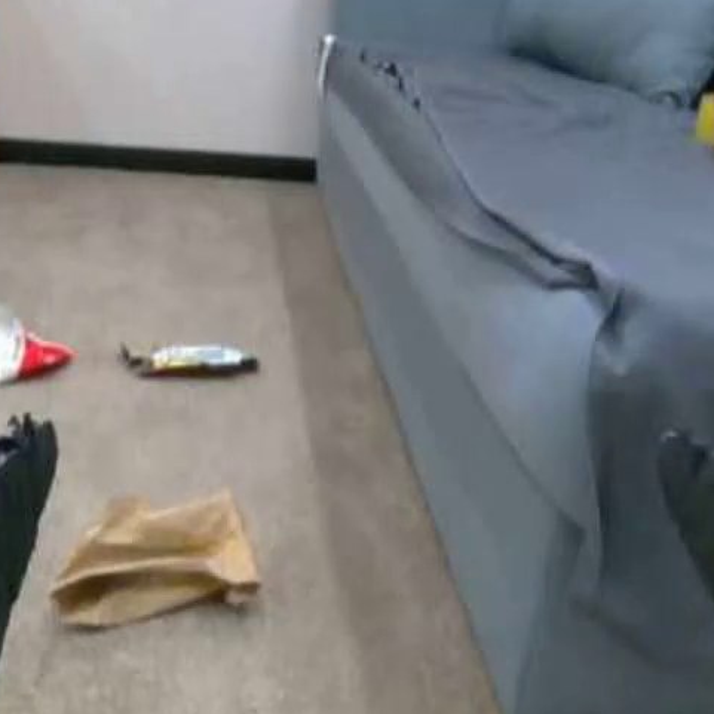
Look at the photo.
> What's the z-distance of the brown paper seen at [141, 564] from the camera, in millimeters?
~667 millimeters
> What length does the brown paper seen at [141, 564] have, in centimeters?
~17 centimeters
